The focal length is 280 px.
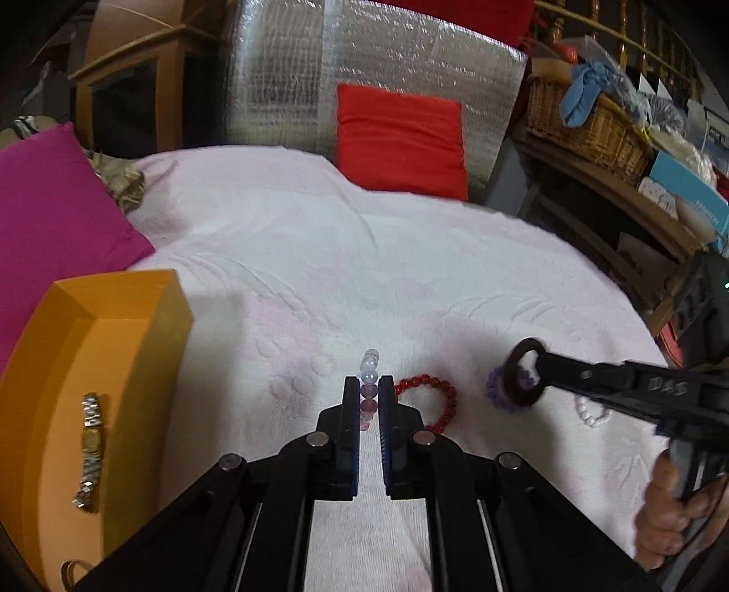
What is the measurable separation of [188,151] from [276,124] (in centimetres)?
40.0

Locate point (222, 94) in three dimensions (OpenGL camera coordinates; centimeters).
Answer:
(-45.7, 70.1, -60.8)

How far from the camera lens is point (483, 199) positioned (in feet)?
3.359

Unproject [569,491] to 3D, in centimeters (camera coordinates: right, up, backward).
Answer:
(18.1, -15.8, -15.6)

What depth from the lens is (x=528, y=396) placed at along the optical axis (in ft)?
0.492

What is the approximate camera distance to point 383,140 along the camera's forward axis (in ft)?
2.179

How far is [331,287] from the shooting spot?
30.4 cm

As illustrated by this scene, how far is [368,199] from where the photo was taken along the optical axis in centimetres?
51.2

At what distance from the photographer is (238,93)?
2.049 ft

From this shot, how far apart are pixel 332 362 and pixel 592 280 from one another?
1.960ft

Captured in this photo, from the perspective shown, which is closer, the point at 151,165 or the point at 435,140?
the point at 151,165

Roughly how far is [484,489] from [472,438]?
154 millimetres

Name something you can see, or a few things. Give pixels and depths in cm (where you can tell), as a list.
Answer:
- pink bead bracelet (369, 387)
- watch (89, 451)
- pale pink terry cloth (296, 255): 34.6 cm
- orange box (114, 346)

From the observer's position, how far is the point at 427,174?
2.269 ft

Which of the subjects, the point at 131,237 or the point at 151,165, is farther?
the point at 151,165

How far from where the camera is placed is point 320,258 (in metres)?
0.346

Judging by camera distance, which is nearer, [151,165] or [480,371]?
[480,371]

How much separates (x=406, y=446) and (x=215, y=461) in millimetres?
155
